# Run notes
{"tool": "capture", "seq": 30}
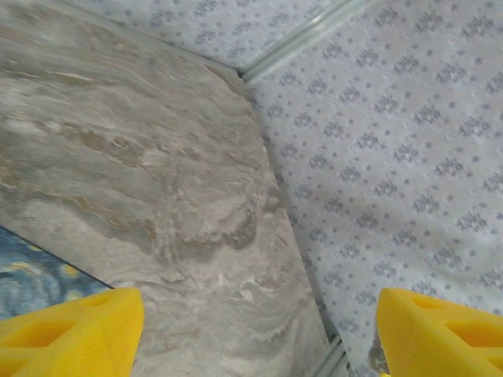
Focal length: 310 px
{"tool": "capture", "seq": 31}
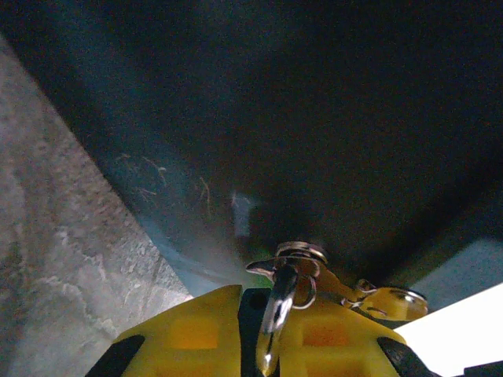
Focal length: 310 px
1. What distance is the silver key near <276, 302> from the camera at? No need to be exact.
6 cm.
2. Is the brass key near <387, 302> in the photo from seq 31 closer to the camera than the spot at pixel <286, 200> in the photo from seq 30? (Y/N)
Y.
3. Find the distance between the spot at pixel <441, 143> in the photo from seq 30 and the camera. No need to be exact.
62 cm.
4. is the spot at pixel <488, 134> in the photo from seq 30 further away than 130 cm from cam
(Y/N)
N.
